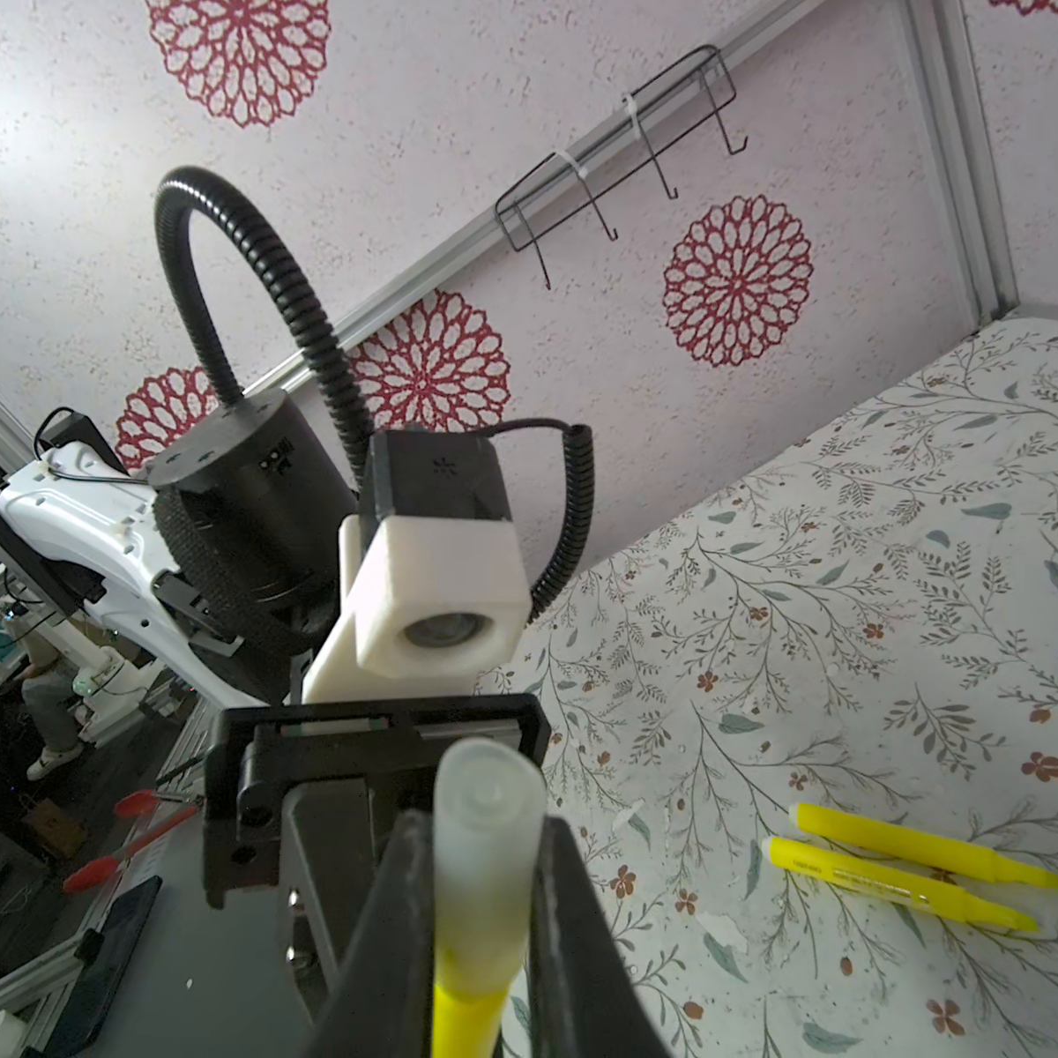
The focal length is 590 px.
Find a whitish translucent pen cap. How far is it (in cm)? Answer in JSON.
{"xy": [487, 795], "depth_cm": 8.5}
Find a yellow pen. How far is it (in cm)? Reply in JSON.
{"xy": [852, 872], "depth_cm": 32.8}
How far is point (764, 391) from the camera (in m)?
0.727
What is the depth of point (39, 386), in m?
0.685
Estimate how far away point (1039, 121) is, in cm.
54.5
